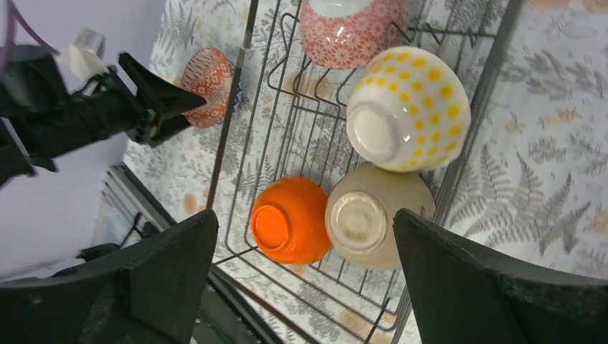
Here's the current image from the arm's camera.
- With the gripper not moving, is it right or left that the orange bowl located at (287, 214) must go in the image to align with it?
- right
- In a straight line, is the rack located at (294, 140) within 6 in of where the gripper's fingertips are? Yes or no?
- no
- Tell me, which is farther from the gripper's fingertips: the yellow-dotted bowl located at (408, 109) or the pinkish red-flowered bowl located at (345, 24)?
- the pinkish red-flowered bowl
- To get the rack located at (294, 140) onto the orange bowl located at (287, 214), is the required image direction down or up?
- down
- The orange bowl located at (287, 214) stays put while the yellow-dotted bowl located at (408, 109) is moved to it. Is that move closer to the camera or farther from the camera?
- farther
